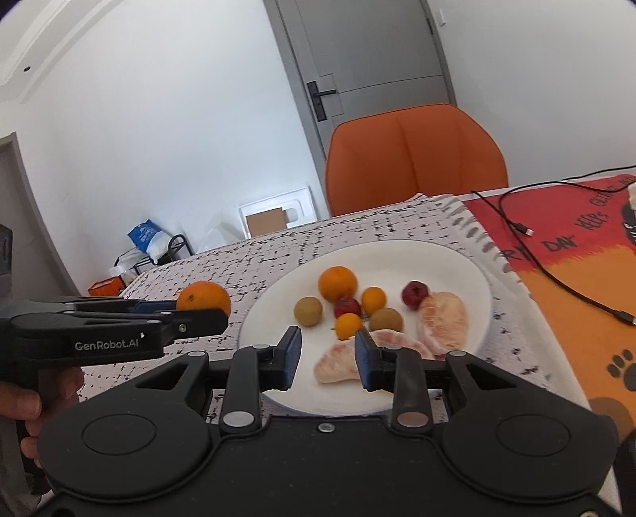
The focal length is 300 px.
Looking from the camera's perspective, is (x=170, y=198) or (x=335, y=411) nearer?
(x=335, y=411)

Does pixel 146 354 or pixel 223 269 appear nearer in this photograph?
pixel 146 354

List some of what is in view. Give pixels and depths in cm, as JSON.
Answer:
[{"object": "brown kiwi", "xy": [307, 311], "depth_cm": 26.7}]

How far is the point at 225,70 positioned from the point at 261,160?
61.6cm

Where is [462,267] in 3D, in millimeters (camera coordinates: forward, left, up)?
(235, -116, -4)

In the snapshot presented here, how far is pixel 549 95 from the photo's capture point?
60.5 cm

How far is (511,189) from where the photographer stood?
0.446 meters

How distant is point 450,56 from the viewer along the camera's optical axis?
1.199m

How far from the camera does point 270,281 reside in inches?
14.84

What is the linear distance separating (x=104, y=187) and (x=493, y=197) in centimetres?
241.5

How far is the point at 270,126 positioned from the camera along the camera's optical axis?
5.112 ft

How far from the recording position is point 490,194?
0.455 metres

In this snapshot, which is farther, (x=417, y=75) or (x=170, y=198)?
(x=170, y=198)

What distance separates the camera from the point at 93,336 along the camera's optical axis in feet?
0.331

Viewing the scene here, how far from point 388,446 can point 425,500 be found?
0.049ft

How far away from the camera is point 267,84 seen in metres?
1.439

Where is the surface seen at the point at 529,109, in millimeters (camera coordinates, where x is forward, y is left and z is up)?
(752, -711, 536)

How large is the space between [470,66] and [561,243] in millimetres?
1257
